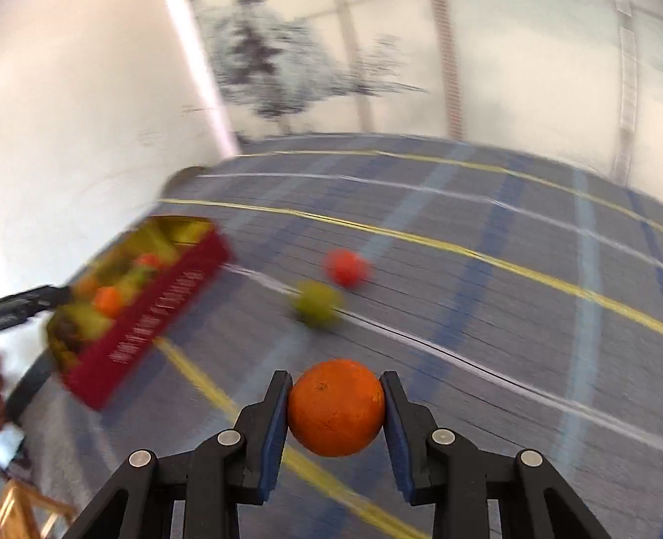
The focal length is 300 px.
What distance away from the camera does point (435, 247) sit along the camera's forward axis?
273mm

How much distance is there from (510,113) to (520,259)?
0.65m

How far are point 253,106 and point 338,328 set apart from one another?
1.62 meters

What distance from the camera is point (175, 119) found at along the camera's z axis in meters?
1.50

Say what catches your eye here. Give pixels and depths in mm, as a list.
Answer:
- orange (336,413): 90 mm
- plaid bench (534,313): 191 mm

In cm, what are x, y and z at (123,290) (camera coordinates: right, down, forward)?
(-28.7, 2.1, 34.8)

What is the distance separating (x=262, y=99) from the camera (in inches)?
55.07

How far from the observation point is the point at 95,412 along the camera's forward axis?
0.20m

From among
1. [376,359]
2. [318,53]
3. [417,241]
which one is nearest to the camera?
[376,359]

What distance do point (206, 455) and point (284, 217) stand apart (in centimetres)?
33.6

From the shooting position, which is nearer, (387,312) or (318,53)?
(387,312)

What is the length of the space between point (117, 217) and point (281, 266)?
1.64 metres

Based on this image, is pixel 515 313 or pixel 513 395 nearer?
pixel 513 395

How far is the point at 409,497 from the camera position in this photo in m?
0.06

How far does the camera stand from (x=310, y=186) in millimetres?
441

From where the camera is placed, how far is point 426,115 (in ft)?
2.81

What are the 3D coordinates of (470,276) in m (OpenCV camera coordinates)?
(0.115, 0.004, 0.234)

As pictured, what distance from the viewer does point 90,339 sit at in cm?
28.3
